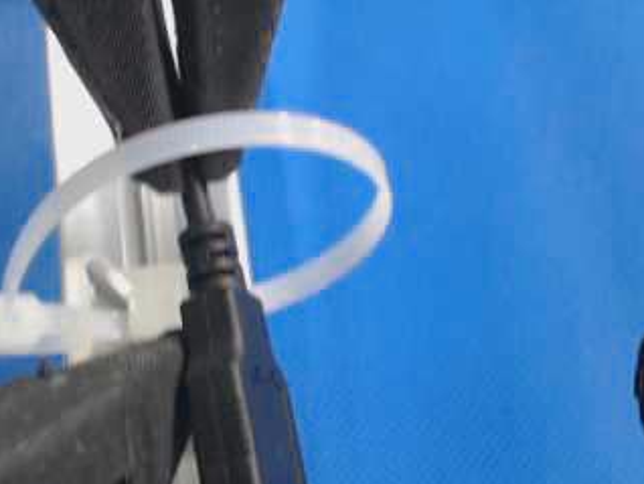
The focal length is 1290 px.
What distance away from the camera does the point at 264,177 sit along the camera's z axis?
0.244 metres

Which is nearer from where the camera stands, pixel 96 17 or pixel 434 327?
pixel 96 17

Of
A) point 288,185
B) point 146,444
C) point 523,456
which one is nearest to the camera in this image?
point 146,444

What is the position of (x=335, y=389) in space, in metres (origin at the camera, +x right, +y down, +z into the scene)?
(0.002, 0.026, 0.222)

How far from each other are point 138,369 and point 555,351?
0.348 feet

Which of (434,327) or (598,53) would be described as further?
(598,53)

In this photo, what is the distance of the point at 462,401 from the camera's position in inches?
8.73

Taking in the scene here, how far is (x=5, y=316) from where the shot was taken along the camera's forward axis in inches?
7.33

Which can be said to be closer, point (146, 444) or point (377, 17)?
point (146, 444)

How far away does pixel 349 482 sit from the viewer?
0.700ft

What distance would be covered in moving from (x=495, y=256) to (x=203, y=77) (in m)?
0.088

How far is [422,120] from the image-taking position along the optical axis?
0.252 metres

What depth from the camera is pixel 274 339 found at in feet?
0.741

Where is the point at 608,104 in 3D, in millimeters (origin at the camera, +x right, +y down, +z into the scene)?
(57, -27, 256)

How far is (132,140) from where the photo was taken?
0.159m

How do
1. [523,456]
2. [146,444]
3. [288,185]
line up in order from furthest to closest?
[288,185], [523,456], [146,444]

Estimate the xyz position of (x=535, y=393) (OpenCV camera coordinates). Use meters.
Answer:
(0.037, 0.026, 0.223)

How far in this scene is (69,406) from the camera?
118 millimetres

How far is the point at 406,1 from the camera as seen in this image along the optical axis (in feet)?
0.877

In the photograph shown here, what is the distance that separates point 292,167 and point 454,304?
0.136 ft

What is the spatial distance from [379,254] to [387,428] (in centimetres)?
3.5

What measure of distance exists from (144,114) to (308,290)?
4.1 centimetres

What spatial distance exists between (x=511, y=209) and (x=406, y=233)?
0.021m
